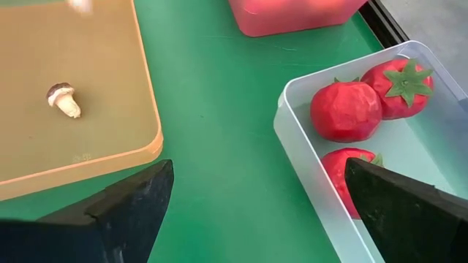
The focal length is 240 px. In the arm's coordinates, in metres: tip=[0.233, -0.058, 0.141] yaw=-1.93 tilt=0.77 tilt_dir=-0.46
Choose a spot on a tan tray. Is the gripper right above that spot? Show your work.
Tan tray: at (62, 47)
Where the gripper would land: (229, 204)
Error right in the image ≈ -0.201 m
Error up in the image ≈ 0.174 m
Image right, in the arm's axes = (cos(yaw), sin(yaw)) = (cos(-1.93), sin(-1.93)) = (-0.352, -0.936)
Image up, in the arm's axes = (-sin(yaw), cos(yaw)) = (0.936, -0.352)
Move = error right × image right + error up × image up = -0.201 × (-0.352, -0.936) + 0.174 × (0.936, -0.352) = (0.234, 0.127) m
New position = tip + move = (0.233, -0.058) + (0.234, 0.127) = (0.467, 0.069) m
Length of the move = √(0.234² + 0.127²) = 0.266 m
Lined up (within 0.02 m)? 0.266 ≥ 0.02, so no
